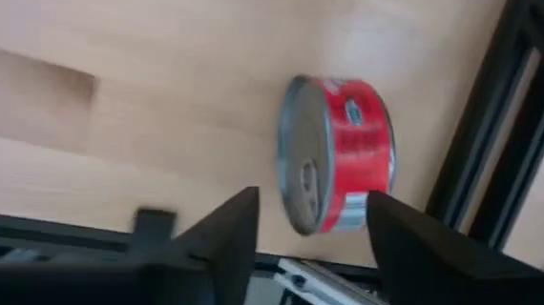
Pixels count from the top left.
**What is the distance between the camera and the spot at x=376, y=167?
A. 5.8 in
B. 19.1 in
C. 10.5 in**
A. 5.8 in

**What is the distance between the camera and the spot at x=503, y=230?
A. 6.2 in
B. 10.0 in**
B. 10.0 in

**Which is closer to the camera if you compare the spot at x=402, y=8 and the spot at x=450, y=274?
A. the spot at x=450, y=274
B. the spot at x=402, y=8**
A. the spot at x=450, y=274

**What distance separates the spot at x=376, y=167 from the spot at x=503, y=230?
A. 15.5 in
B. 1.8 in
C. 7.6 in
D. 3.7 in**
C. 7.6 in

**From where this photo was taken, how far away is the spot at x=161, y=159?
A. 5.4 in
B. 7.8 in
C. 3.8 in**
B. 7.8 in

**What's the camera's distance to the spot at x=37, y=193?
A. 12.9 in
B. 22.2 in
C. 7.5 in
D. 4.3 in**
C. 7.5 in

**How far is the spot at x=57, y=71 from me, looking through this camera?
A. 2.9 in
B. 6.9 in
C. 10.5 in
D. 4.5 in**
B. 6.9 in

